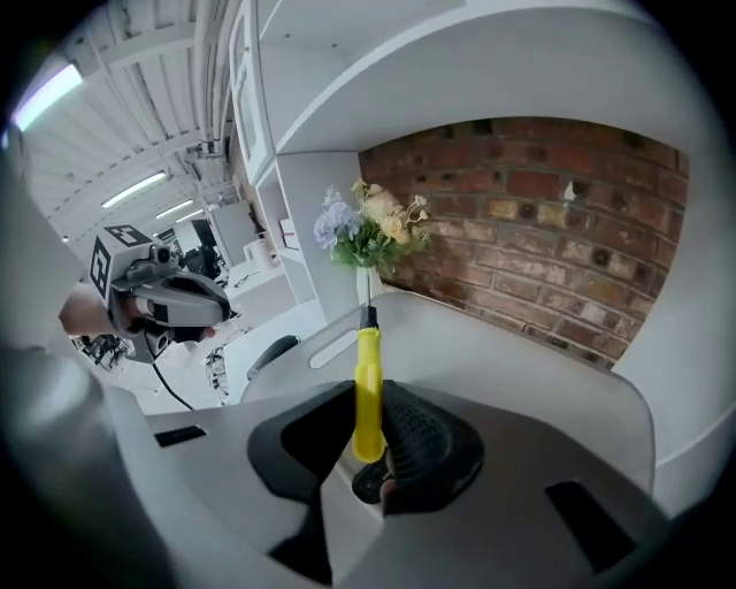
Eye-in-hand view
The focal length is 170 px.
Q: Say the depth of the yellow-handled screwdriver.
A: Around 10.7 centimetres
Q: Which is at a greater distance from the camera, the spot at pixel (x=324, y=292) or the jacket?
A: No jacket in view
